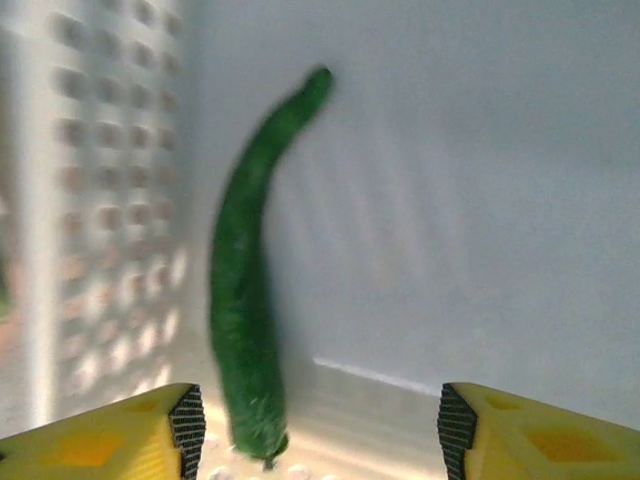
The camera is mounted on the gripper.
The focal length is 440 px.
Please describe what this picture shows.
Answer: A curved, dark green cucumber lies in a pale container with a perforated side, while two yellow gripper fingers with dark ridged pads are visible at the bottom edge.
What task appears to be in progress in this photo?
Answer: Apparently picking up or placing a cucumber
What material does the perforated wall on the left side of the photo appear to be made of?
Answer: The perforated wall appears to be made of plastic.
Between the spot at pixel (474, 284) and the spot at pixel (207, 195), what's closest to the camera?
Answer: the spot at pixel (474, 284)
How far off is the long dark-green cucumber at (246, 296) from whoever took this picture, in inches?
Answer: roughly 7.0 in
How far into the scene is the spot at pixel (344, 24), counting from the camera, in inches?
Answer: roughly 6.6 in
